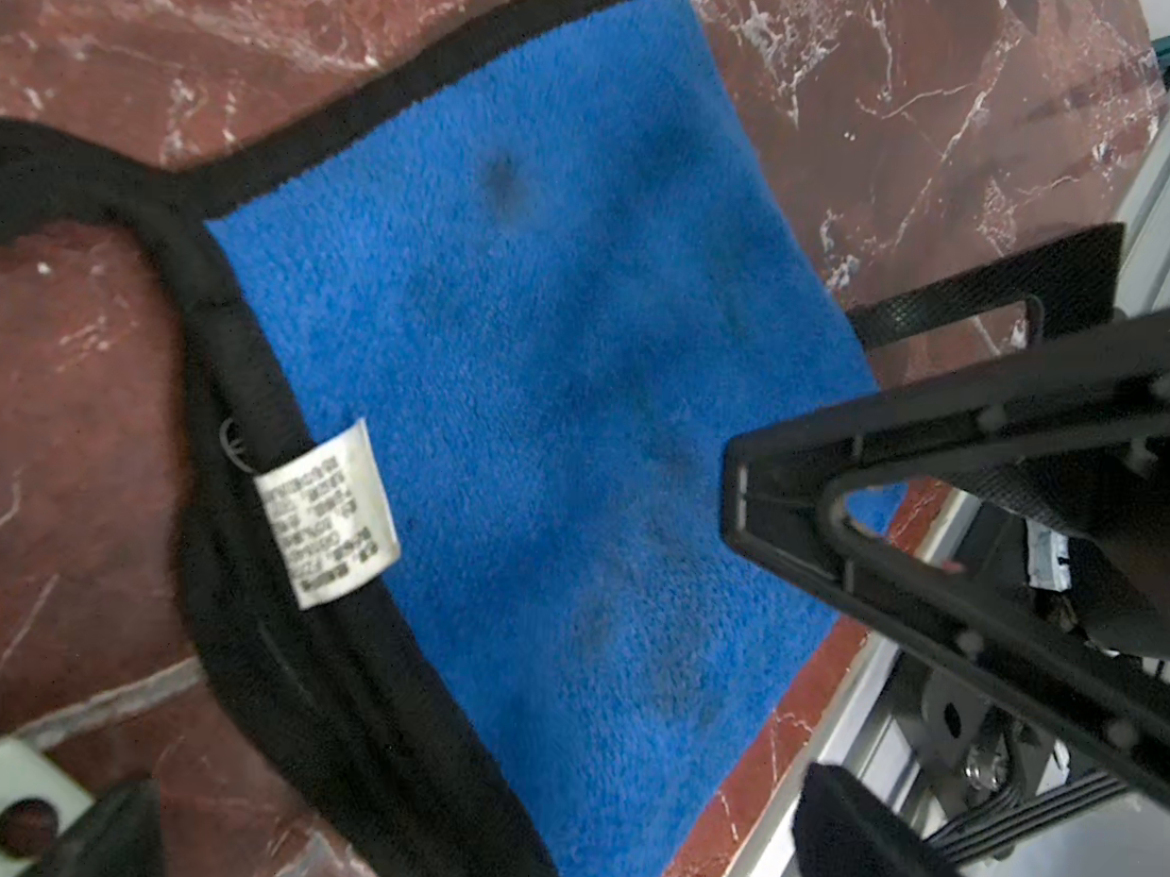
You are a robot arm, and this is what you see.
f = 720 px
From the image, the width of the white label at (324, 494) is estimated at 1.8 centimeters.
